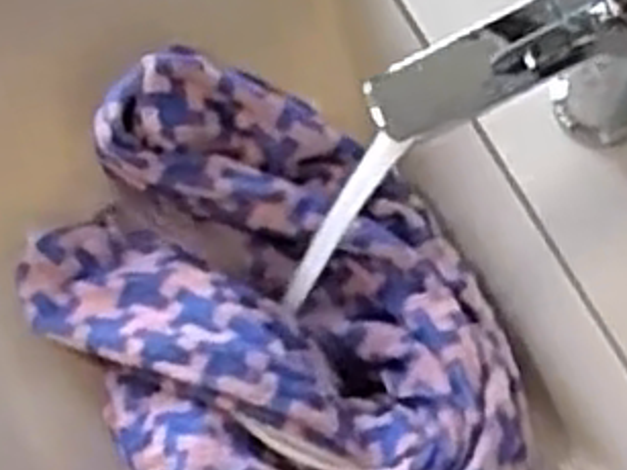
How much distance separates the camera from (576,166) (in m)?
0.69

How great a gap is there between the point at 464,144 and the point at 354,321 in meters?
0.12

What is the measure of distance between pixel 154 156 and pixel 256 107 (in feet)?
0.20

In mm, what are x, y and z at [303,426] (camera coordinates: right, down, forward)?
(-5, 96, 687)

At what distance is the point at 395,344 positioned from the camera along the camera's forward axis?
734mm

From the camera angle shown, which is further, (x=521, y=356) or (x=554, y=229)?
(x=521, y=356)

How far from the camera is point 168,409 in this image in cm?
70.5

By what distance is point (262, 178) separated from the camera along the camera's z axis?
0.74m

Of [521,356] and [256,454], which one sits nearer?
[256,454]

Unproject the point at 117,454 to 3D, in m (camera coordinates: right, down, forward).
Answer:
(-0.104, 0.117, 0.737)

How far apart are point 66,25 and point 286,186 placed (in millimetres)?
153

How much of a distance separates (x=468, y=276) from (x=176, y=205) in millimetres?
168

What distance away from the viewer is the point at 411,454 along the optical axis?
2.282 feet

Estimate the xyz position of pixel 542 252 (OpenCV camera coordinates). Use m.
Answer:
(0.127, 0.010, 0.748)

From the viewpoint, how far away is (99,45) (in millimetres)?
774

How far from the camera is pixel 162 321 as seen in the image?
72.2cm

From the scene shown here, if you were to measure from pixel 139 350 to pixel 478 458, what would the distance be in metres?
0.18

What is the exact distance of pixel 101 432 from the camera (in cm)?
74.0

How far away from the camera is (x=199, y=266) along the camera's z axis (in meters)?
0.75

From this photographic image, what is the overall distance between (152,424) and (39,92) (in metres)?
0.20
